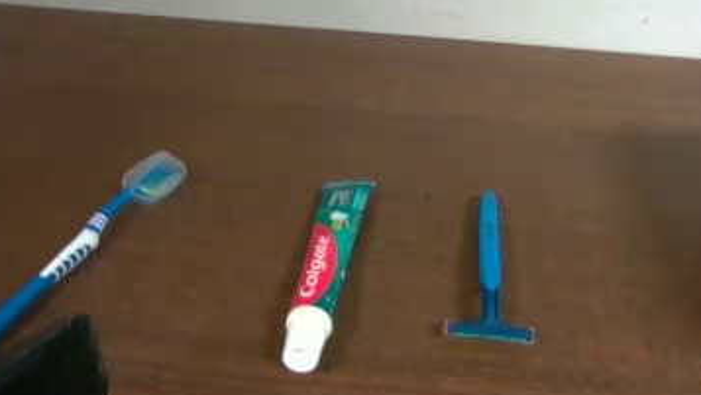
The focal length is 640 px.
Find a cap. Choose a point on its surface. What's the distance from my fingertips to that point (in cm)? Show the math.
Where the fingertips would meet: at (412, 345), depth ≈ 9.5 cm
Cap: at (309, 325), depth ≈ 28.6 cm
Forward = object depth - fingertip depth = 28.6 - 9.5 = 19.1 cm
Right of the fingertips ≈ -4.8 cm
Down from the fingertips ≈ 5.8 cm
Straight-line distance = sqrt(forward^2 + right^2 + down^2) = sqrt(19.1^2 + (-4.8)^2 + 5.8^2) = 20.5 cm
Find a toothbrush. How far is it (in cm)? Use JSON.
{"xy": [156, 175], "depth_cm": 39.1}
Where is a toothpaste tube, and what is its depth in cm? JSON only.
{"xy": [344, 195], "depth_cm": 38.0}
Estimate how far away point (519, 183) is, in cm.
42.2
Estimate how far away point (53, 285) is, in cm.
32.4
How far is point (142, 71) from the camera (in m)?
0.538
